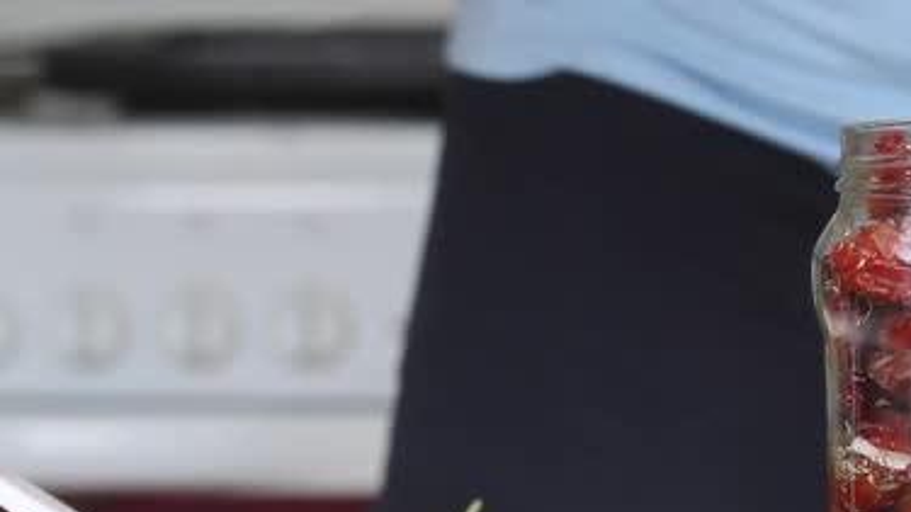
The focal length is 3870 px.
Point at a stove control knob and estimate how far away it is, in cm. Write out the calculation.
Location: (202, 328)
Edge pixels: (200, 285), (202, 370)
Size in the image = sqrt((202 - 200)^2 + (370 - 285)^2) = 85 px
Actual size ≈ 4.5 cm
Distance from the camera = focal length * actual size / size in the image = 3870 * 4.5 / 85 = 204.9 cm
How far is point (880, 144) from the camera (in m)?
0.934
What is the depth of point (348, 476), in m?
2.062
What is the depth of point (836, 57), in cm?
131.8
